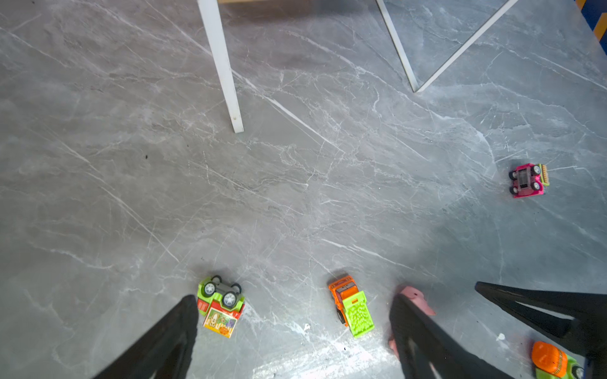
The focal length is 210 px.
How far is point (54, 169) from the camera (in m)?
0.238
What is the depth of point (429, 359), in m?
0.070
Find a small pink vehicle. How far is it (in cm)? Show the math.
Pixel: (530, 175)
Endpoints: (526, 164), (530, 195)
Apparent size = sqrt((530 - 526)^2 + (195 - 164)^2) = 31 px
Physical size ≈ 4.4 cm
Distance from the camera = focal length * physical size / apparent size = 210 * 4.4 / 31 = 29.8 cm
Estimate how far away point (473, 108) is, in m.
0.346
